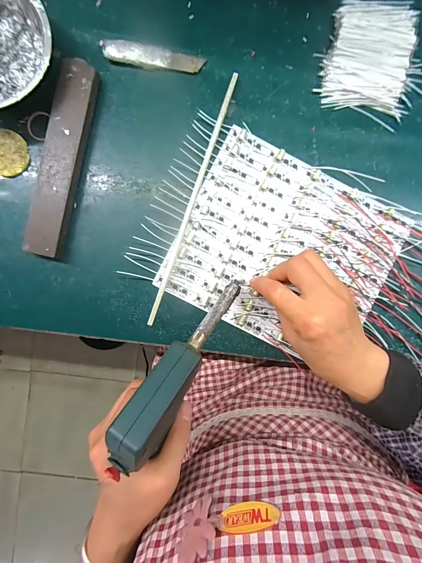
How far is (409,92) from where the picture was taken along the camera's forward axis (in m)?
0.292

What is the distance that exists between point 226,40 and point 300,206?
7.80 inches

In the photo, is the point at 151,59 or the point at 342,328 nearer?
the point at 342,328

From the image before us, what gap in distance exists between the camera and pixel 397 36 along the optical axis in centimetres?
27.8

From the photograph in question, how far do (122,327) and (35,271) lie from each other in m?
0.112

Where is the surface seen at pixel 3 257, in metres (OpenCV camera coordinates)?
(-0.226, -0.026, 0.284)

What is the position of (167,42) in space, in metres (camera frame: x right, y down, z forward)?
(-0.046, -0.255, 0.278)

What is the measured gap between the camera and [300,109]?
290 millimetres

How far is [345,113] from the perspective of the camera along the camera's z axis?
29.3 cm

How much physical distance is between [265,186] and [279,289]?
0.126m

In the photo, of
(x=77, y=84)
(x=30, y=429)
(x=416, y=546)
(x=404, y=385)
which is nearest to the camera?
(x=416, y=546)

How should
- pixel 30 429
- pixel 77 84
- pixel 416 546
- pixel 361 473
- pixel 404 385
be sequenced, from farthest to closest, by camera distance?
pixel 30 429 > pixel 77 84 > pixel 404 385 > pixel 361 473 > pixel 416 546

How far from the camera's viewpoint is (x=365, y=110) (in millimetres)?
295

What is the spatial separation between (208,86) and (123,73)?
0.092m

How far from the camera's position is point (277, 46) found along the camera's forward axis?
0.288 meters

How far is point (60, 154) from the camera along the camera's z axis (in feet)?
0.872

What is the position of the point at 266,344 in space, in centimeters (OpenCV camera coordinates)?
(6.3, 7.1, 29.4)

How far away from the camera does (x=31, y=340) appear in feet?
3.433

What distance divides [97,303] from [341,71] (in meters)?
0.367

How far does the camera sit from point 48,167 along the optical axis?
0.265m

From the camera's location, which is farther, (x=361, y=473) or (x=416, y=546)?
(x=361, y=473)

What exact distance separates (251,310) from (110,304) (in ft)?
0.518
